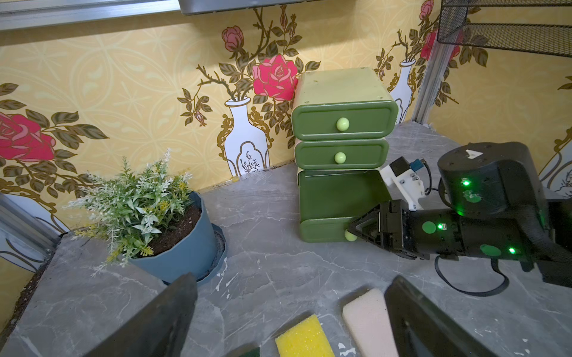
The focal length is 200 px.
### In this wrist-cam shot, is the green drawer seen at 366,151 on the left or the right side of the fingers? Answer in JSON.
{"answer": "right"}

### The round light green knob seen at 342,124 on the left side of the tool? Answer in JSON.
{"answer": false}

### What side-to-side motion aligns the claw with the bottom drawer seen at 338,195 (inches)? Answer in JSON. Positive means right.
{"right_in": 4.1}

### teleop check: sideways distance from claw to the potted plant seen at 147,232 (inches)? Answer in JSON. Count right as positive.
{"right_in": -7.0}

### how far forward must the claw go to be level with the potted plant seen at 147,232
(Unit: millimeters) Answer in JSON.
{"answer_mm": 133}

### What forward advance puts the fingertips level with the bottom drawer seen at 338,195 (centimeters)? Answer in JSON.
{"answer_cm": 28.6}

